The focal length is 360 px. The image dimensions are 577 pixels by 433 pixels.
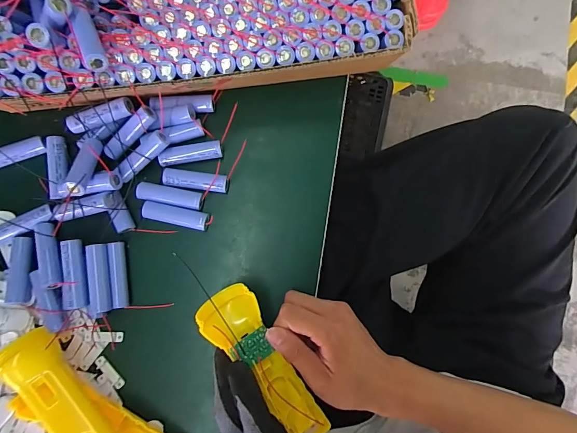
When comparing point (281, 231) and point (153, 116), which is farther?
point (281, 231)

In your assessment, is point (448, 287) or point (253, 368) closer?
point (253, 368)

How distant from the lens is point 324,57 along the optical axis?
0.329 metres

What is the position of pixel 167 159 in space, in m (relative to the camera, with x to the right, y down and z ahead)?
(-0.126, -0.060, 0.372)

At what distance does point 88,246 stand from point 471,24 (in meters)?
1.356

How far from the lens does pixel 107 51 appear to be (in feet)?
1.028

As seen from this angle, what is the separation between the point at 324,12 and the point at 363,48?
0.160ft

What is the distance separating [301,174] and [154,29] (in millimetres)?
202

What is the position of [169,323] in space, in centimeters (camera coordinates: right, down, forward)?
(-12.2, 10.9, 36.5)

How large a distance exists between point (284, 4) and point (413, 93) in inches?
38.03

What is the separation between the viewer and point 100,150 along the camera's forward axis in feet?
1.186

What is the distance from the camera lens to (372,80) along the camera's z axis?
3.460ft

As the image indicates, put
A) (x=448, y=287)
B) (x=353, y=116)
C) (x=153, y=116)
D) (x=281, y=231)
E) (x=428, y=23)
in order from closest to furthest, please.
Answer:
1. (x=153, y=116)
2. (x=281, y=231)
3. (x=448, y=287)
4. (x=353, y=116)
5. (x=428, y=23)

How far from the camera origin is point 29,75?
1.004 feet

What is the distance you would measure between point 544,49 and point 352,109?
0.739 metres

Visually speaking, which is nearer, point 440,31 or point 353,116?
point 353,116

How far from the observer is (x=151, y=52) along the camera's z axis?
0.323 m

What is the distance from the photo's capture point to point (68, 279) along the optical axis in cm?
33.2

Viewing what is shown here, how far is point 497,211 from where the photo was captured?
43.2 cm

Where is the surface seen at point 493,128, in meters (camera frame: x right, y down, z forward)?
(0.250, -0.107, 0.435)

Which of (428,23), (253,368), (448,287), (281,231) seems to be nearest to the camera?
(253,368)

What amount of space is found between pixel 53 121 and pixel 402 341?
499mm

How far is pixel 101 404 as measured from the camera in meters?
0.326
